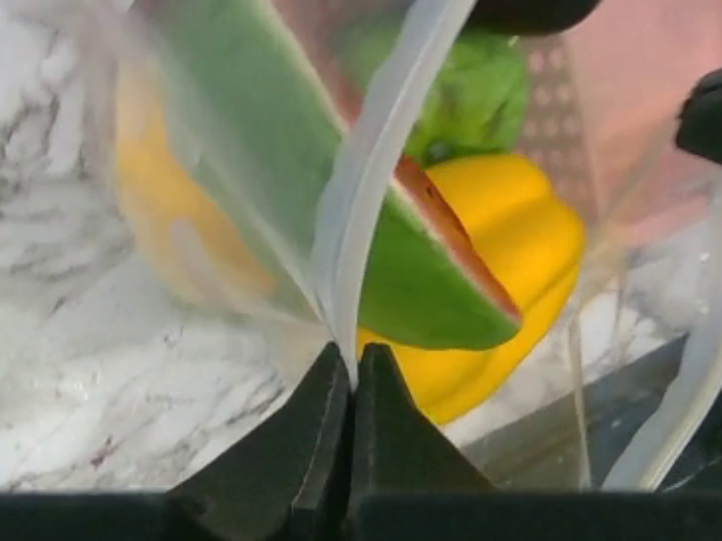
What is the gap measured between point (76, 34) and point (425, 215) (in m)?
0.21

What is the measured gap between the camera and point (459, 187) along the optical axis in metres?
0.22

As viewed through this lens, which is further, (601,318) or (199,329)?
(601,318)

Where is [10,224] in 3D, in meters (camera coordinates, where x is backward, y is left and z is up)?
(-0.316, 0.140, 0.018)

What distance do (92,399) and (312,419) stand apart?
0.26 metres

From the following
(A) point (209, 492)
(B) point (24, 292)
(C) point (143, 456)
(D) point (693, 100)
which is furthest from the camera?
(C) point (143, 456)

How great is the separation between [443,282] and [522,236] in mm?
52

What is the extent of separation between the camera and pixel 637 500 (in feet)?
0.10

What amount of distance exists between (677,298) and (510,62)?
299 millimetres

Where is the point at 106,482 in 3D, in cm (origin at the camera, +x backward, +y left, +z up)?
(-34.5, 11.1, -9.3)

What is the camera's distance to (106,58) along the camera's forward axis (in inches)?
12.78

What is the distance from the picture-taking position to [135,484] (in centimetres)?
35.1

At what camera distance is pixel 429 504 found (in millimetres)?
33

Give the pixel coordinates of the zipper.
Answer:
(429,52)

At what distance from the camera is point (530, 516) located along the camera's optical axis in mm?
32

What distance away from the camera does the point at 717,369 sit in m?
0.20

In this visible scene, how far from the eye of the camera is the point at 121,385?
34.3 centimetres

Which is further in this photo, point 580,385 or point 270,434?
point 580,385
